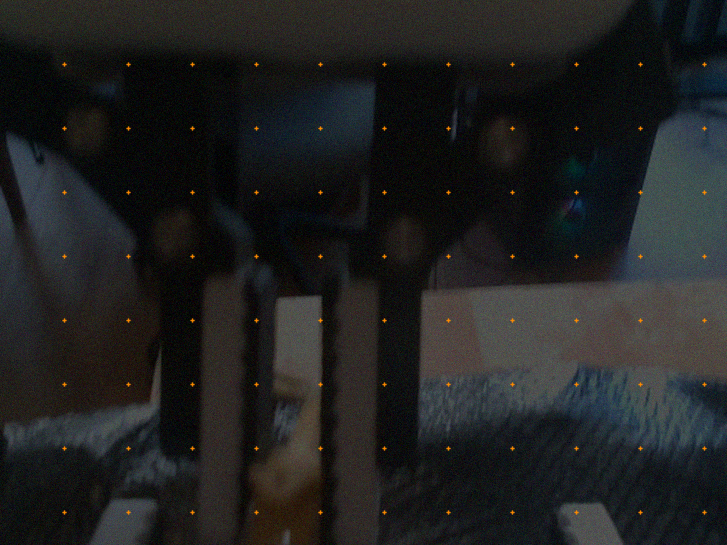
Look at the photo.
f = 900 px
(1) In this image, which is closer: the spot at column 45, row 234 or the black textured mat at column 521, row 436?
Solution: The black textured mat at column 521, row 436.
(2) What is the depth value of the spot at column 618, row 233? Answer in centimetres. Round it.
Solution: 177 cm.
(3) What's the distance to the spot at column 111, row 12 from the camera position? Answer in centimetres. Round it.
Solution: 11 cm.
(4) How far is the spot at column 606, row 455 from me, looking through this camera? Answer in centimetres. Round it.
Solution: 49 cm.
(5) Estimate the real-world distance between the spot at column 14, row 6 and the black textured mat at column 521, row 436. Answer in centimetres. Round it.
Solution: 43 cm.
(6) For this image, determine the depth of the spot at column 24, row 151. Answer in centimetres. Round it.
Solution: 213 cm.
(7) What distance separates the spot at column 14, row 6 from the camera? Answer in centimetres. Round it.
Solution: 11 cm.
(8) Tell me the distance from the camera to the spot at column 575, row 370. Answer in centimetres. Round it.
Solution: 55 cm.
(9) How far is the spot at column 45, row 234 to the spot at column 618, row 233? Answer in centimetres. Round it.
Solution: 117 cm.
